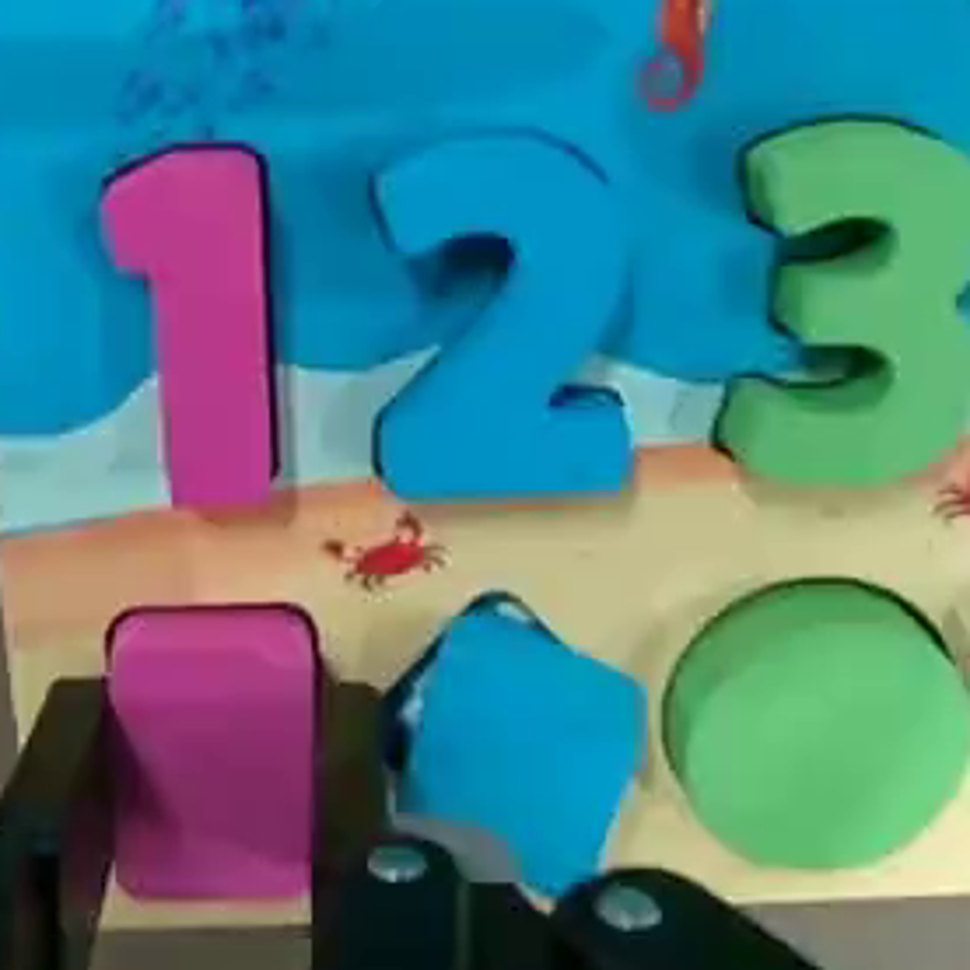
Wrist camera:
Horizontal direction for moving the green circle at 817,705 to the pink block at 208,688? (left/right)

left

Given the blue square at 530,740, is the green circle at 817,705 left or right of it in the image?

right

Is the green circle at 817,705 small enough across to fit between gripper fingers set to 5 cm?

yes

